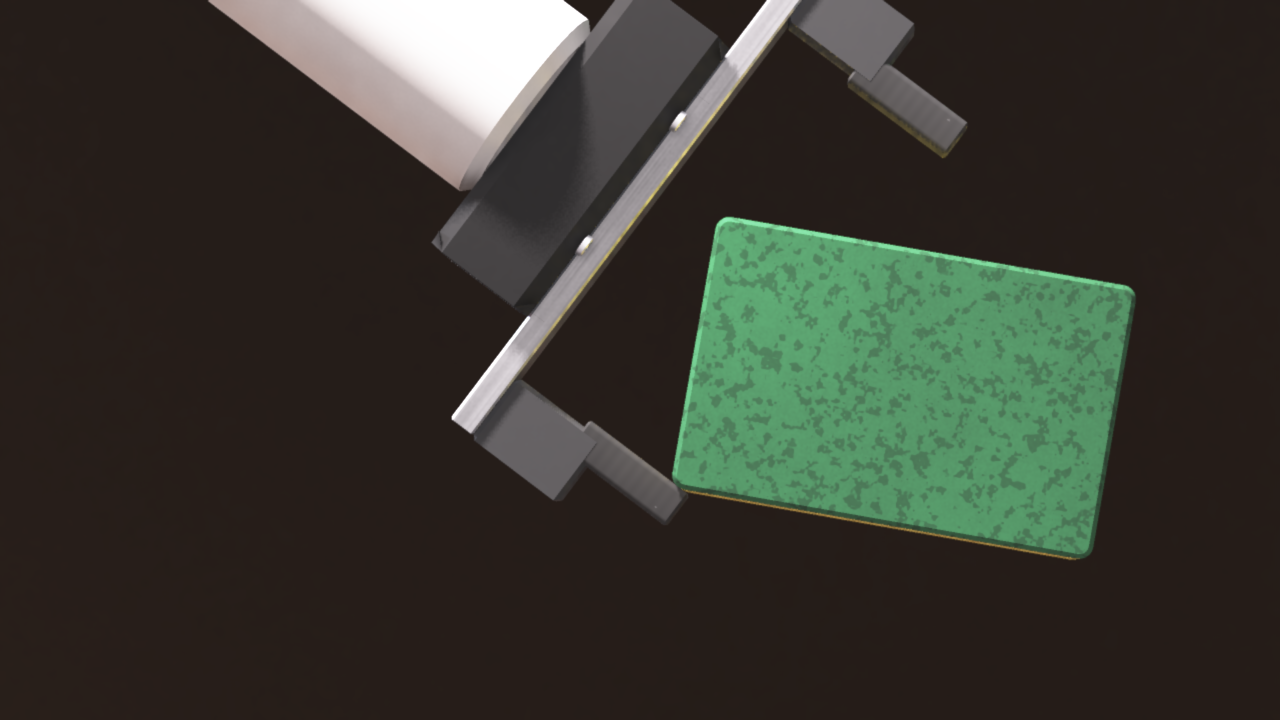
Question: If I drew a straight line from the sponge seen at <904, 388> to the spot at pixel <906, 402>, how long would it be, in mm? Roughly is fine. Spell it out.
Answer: three millimetres

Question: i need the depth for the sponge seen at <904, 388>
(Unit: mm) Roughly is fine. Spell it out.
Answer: one thousand seventy millimetres

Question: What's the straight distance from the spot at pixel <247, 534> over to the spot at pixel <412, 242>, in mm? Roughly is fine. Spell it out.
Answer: one hundred sixty-three millimetres

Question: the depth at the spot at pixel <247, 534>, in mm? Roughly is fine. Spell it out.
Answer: one thousand four hundred fifty-six millimetres

